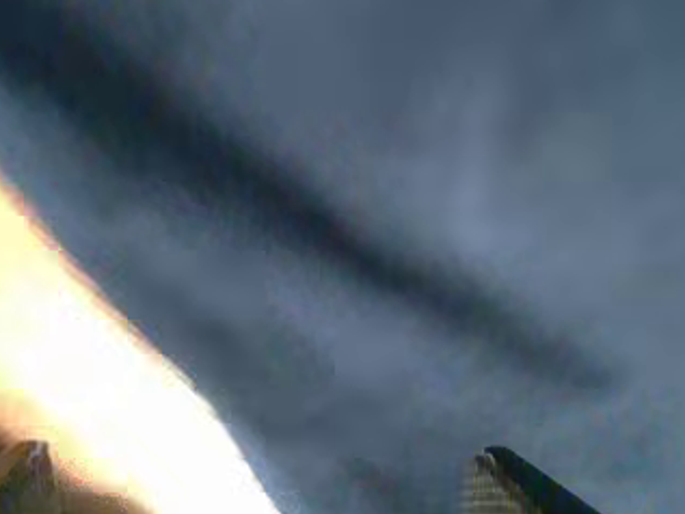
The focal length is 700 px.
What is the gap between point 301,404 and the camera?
0.485 ft

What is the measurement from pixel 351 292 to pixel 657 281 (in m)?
0.057

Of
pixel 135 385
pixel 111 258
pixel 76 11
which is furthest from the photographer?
pixel 135 385

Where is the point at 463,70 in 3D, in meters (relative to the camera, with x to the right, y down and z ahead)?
(0.021, -0.033, 0.124)

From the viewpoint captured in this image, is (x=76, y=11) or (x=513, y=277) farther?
(x=513, y=277)

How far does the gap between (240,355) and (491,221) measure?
0.056m

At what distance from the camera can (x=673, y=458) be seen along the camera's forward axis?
157 millimetres

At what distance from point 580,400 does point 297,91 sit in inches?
3.36

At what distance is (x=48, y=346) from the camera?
0.157 m

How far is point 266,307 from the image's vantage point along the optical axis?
0.144m

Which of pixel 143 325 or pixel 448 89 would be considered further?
pixel 143 325

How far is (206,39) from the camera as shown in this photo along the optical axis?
122mm

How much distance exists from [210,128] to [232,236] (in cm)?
2.2

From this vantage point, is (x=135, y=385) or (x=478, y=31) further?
(x=135, y=385)

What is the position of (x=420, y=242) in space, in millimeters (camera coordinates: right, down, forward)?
(14, -3, 137)

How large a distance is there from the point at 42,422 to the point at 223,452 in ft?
0.150

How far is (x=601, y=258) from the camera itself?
5.43 inches

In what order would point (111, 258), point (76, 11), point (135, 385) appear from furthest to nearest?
point (135, 385)
point (111, 258)
point (76, 11)

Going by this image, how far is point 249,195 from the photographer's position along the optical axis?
134 millimetres

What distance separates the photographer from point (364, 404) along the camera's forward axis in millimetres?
150

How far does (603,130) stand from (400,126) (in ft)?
0.115

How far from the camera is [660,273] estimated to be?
0.139 metres

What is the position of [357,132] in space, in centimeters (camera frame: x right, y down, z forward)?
(0.2, -2.3, 12.9)
